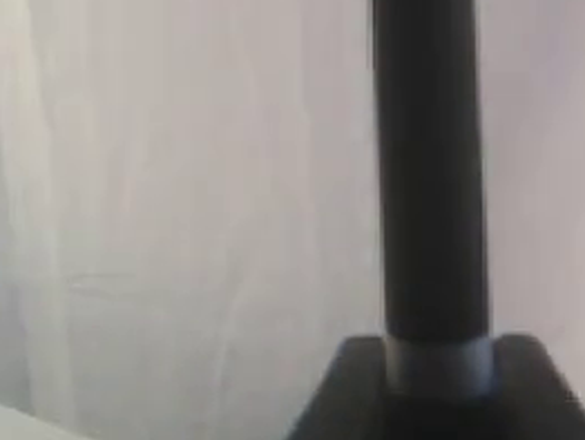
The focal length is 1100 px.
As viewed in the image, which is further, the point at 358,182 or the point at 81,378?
the point at 81,378

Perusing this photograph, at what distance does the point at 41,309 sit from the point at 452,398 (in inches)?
37.87

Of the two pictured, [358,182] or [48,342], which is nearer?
[358,182]

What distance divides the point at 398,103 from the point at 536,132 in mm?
570

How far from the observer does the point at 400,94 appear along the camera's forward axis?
0.094 meters

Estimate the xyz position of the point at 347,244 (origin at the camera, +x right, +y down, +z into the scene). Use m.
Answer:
(0.038, 0.017, 0.771)

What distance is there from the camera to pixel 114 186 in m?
0.918

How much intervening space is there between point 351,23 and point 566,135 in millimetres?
167

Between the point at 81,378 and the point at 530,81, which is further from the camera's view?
the point at 81,378

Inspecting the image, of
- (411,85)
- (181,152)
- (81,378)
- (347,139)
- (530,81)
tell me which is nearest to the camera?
(411,85)

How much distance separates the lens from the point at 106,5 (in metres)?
0.864

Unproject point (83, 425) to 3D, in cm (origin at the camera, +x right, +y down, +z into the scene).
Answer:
(-18.3, 18.1, 103.3)

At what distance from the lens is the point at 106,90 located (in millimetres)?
891

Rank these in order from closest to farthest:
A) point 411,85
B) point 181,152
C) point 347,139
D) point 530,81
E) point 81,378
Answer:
1. point 411,85
2. point 530,81
3. point 347,139
4. point 181,152
5. point 81,378

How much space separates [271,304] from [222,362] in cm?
8.1

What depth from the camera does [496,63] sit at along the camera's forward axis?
25.63 inches

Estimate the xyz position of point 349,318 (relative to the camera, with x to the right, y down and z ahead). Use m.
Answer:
(0.041, 0.069, 0.788)

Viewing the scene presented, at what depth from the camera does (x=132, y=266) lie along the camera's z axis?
0.929 meters

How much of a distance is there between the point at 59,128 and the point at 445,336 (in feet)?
2.867

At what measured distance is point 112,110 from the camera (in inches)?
35.13

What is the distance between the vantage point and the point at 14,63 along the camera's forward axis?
95.8cm

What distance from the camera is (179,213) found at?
0.875m
